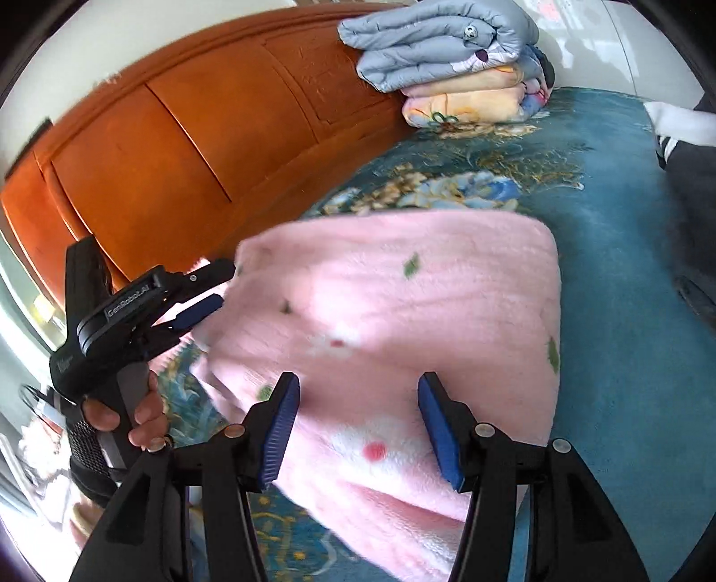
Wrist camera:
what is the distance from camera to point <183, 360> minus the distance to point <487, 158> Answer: Approx. -0.053 metres
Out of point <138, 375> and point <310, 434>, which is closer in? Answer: Point <310, 434>
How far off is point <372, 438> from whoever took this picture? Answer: Approx. 0.104 metres
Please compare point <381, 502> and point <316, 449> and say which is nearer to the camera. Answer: Point <381, 502>
